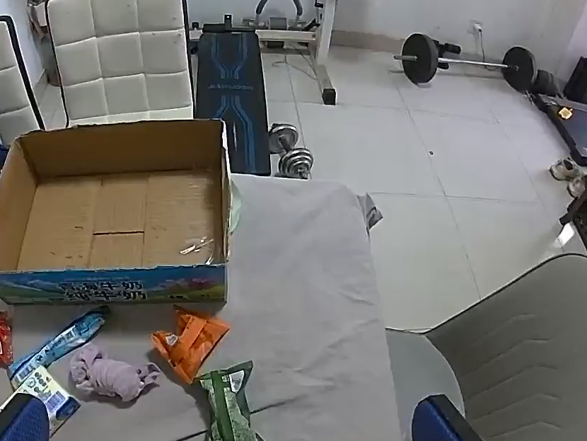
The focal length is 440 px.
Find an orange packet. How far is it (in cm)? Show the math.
Position in the image: (192, 342)
Edges: (168, 364), (202, 313)
Size in pixels = √((202 − 168)² + (364 − 313)²) = 61 px
Physical size ≈ 7.4 cm
Depth = focal length × physical size ÷ size in pixels = 440 × 7.4 ÷ 61 = 53.4 cm
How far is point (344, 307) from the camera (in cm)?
57.8
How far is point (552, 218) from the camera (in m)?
1.62
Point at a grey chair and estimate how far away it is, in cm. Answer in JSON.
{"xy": [538, 358], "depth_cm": 58.3}
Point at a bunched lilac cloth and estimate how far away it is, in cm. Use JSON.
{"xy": [110, 374], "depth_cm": 49.0}
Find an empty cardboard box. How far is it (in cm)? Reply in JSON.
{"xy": [114, 216], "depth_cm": 63.4}
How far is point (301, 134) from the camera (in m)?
1.75
